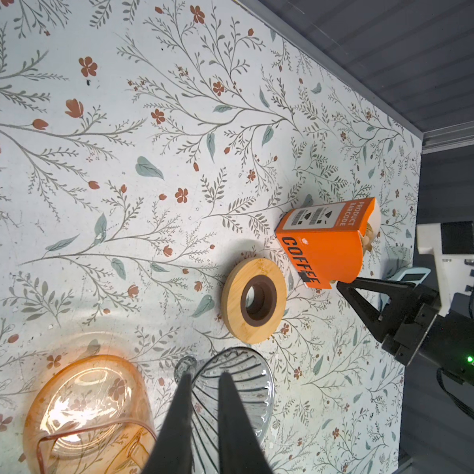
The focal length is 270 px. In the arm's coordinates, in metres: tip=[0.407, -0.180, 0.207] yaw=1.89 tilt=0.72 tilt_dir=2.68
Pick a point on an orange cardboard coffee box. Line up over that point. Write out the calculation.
Orange cardboard coffee box: at (324, 234)
Going straight down, the gripper lands at: (97, 297)
Error right in the image ≈ 0.240 m
Error up in the image ≈ 0.059 m
Image right, in the arm's axes = (cos(yaw), sin(yaw)) = (cos(1.89), sin(1.89)) = (-0.314, 0.949)
Image up, in the arm's axes = (-sin(yaw), cos(yaw)) = (-0.949, -0.314)
Move = error right · image right + error up · image up = 0.240 · (-0.314, 0.949) + 0.059 · (-0.949, -0.314) = (-0.131, 0.209) m
New position = tip + move = (0.407, -0.180) + (-0.131, 0.209) = (0.276, 0.029) m
Length of the move = √((-0.131)² + 0.209²) = 0.247 m
Lined up already (within 0.02 m)? 0.247 ≥ 0.02, so no
